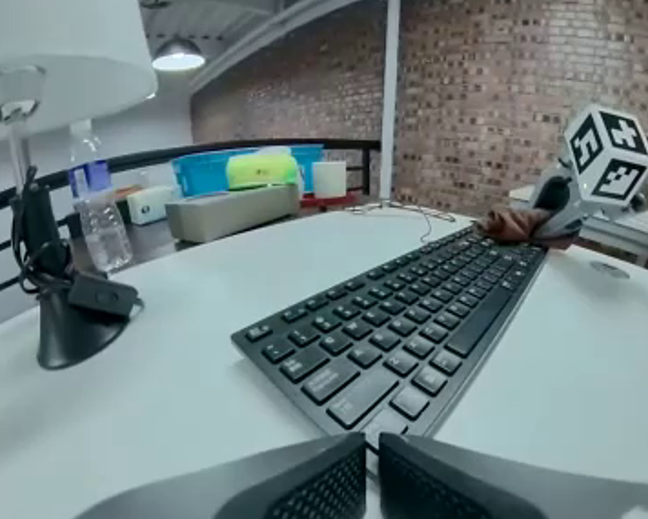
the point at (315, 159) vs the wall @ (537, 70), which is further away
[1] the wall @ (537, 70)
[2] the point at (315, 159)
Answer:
[1] the wall @ (537, 70)
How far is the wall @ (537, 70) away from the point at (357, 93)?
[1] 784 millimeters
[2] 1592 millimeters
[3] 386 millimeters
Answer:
[2] 1592 millimeters
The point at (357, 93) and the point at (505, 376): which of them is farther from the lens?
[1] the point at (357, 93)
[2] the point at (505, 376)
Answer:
[1] the point at (357, 93)
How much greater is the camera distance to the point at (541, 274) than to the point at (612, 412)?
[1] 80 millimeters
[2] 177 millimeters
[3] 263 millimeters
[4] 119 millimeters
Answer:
[2] 177 millimeters
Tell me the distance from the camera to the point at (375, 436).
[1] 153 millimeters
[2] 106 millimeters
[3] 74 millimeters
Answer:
[2] 106 millimeters
